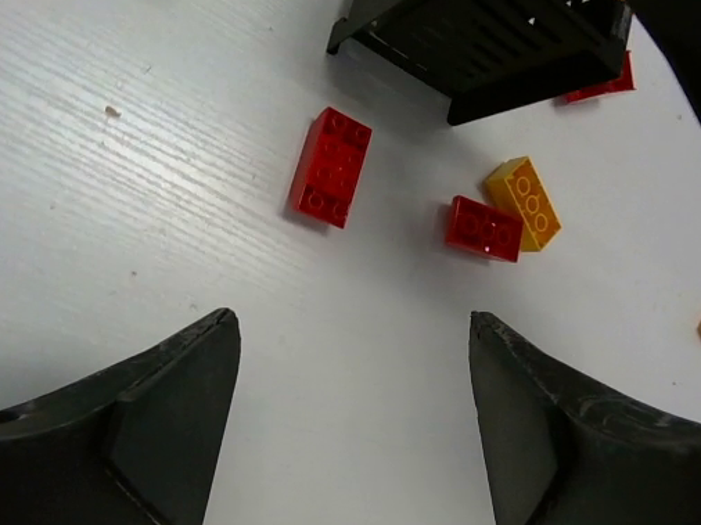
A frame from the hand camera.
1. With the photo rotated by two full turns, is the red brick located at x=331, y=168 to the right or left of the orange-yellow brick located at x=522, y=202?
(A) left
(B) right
A
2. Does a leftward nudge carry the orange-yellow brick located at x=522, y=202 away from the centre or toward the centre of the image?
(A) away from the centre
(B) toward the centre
B
